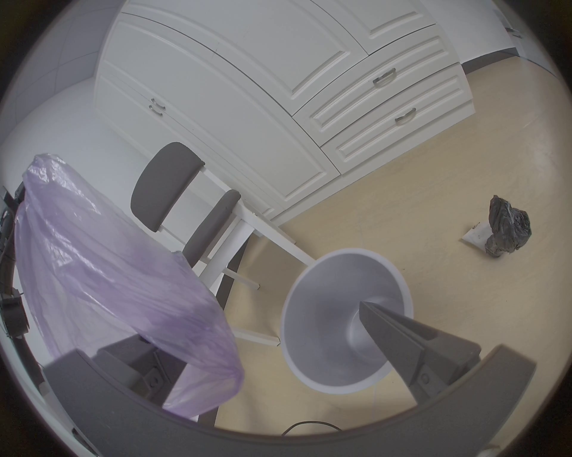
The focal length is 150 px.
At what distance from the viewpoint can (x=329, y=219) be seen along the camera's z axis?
0.74 m

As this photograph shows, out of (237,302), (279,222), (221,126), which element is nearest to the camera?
(221,126)

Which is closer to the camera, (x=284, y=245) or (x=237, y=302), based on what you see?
(x=284, y=245)

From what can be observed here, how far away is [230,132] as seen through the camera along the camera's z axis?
2.099 ft

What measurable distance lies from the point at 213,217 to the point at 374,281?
0.36m

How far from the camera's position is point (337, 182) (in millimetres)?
780

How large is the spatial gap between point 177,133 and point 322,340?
3.558 feet

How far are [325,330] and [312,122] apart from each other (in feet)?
2.40

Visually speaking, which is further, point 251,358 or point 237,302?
point 237,302

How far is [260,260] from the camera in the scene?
1011 millimetres

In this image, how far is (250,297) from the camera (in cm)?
84.4

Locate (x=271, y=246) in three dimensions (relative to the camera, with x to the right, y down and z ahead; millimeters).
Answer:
(-101, 116, 1018)

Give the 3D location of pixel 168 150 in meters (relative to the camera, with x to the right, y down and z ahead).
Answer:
(-0.489, -0.327, 0.501)

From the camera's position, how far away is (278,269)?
31.83 inches

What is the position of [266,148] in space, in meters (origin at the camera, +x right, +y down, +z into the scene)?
(-0.098, -0.385, 0.688)

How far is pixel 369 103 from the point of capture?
0.46 metres

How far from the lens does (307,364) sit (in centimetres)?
21.1

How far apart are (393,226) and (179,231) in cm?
125.4

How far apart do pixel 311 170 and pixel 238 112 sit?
0.44 meters

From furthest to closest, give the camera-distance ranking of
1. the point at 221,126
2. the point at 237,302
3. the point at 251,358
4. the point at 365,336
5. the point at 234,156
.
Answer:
the point at 237,302 → the point at 234,156 → the point at 221,126 → the point at 251,358 → the point at 365,336

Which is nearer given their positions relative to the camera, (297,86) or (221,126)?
(297,86)

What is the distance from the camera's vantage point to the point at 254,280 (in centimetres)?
92.5

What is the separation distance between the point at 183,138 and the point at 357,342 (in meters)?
1.15
